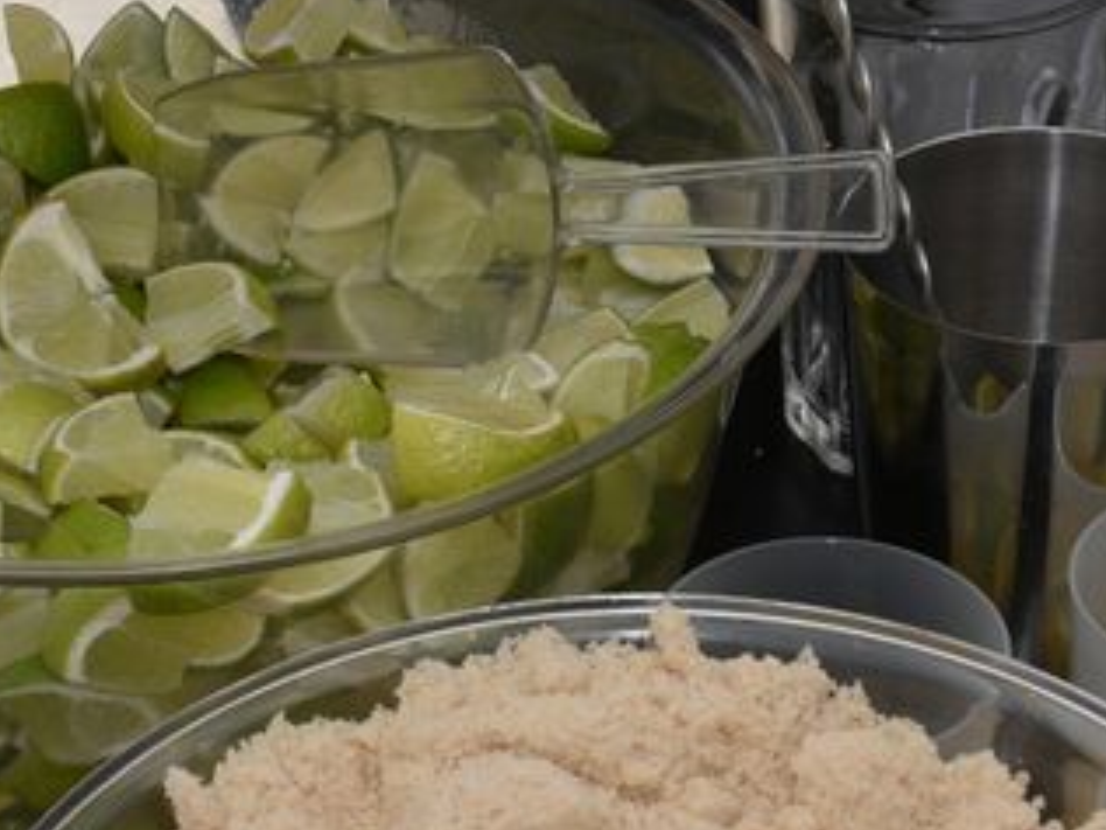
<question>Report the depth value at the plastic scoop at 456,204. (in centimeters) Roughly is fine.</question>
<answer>104</answer>
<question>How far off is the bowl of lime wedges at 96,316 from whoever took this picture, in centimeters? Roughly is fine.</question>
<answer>103</answer>
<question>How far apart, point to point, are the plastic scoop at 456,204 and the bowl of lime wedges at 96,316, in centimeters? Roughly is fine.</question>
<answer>9</answer>
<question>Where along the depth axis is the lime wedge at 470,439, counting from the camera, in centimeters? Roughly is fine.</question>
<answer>98</answer>
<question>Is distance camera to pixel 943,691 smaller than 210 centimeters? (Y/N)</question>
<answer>Y</answer>
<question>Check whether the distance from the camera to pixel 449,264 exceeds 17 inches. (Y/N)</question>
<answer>Y</answer>
